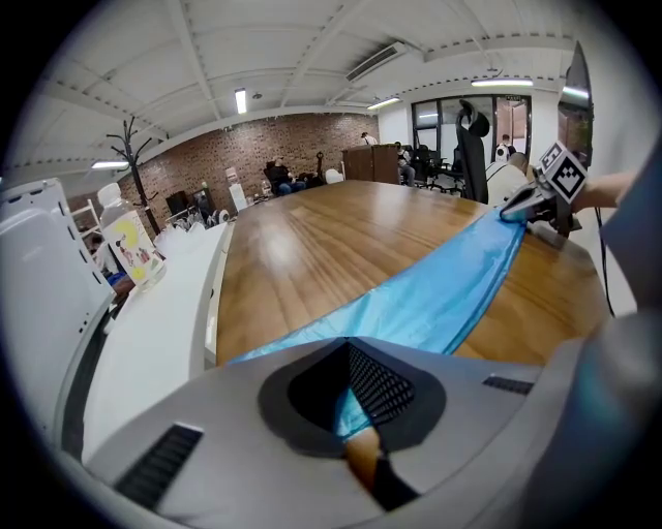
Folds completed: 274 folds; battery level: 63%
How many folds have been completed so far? 274 folds have been completed so far.
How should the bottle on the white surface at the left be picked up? Grip it gently around the middle and keep it upright so it doesn't get squashed or tip over.
Work out how far the tabletop at (331, 238) is from the camera's viewpoint. Measure in meters. No need to be exact. Around 0.26m.
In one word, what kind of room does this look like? Office
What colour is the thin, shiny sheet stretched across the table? Light blue
